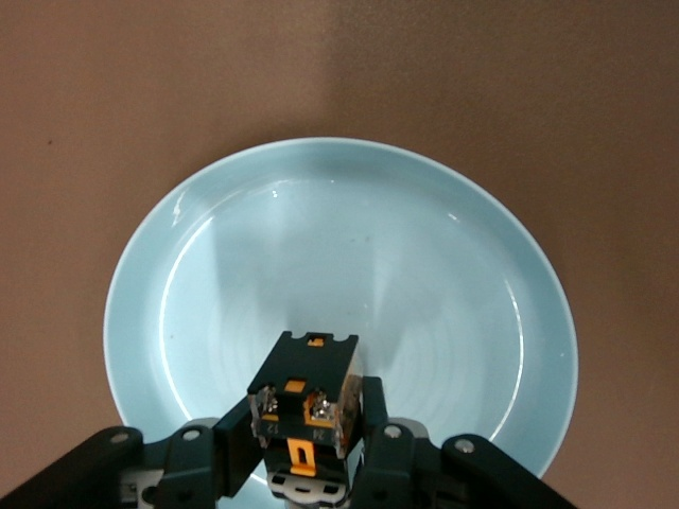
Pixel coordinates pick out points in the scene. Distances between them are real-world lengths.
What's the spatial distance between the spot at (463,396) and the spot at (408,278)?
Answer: I get 2.2 inches.
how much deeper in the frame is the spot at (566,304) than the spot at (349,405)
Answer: Estimated 0.8 inches.
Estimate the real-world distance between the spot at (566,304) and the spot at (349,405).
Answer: It comes to 3.4 inches.
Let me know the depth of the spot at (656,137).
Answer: Somewhere near 5.7 inches.
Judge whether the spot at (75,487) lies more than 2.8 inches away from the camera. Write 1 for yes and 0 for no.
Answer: 1
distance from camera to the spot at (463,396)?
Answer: The spot at (463,396) sits about 6.8 inches away.
